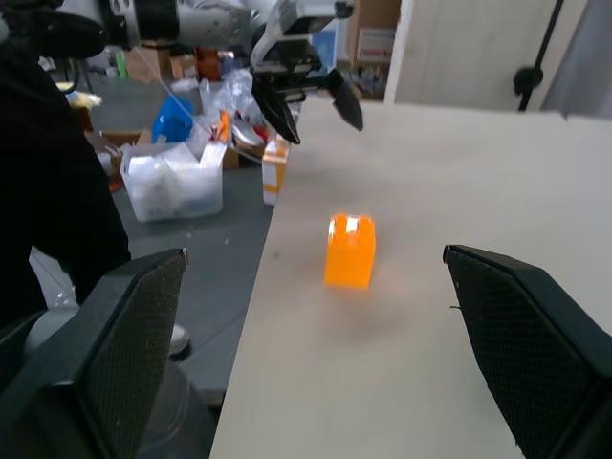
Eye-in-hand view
- depth to the spot at pixel column 70, row 28: 31.0 cm
- distance camera to the orange-yellow cube at column 349, row 251: 24.3 cm
- the spot at pixel column 179, row 272 camera range: 9.9 cm
- spatial distance the spot at pixel column 435, row 35 to the orange-yellow cube at column 349, row 251: 84.7 cm
- distance between the spot at pixel column 70, row 28 and the spot at pixel column 179, row 272: 32.0 cm
- sensor-to-spot at pixel column 273, row 337 distance: 23.4 cm
